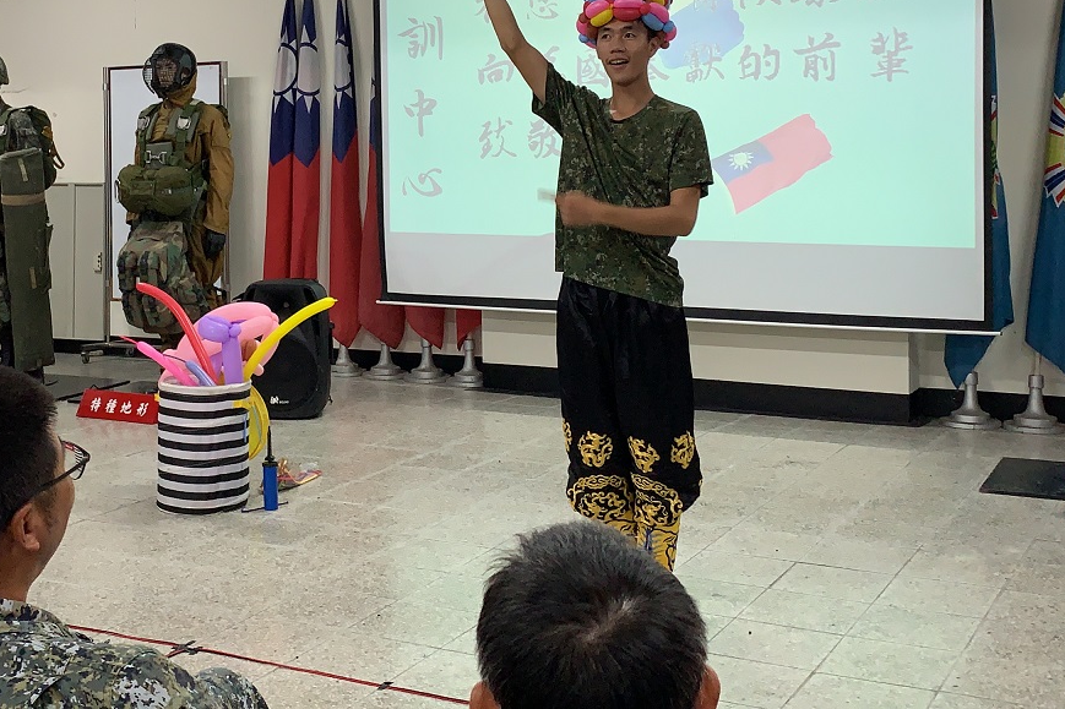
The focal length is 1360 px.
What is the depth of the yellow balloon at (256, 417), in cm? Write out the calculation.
Edges: (253, 384), (259, 455)
True size ≈ 25.9 cm
Size in the image = √((259 - 253)² + (455 - 384)²) = 71 px
Distance from the camera = focal length · true size / size in the image = 1360 · 25.9 / 71 = 496.1 cm
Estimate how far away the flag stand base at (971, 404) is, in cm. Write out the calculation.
Edges: (975, 370), (975, 430)
True size ≈ 26.2 cm
Size in the image = 430 - 370 = 60 px
Distance from the camera = focal length · true size / size in the image = 1360 · 26.2 / 60 = 593.9 cm
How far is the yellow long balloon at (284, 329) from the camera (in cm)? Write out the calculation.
Edges: (243, 377), (329, 297)
True size ≈ 42.5 cm
Size in the image = √((329 - 243)² + (377 - 297)²) = 117 px
Distance from the camera = focal length · true size / size in the image = 1360 · 42.5 / 117 = 494.0 cm
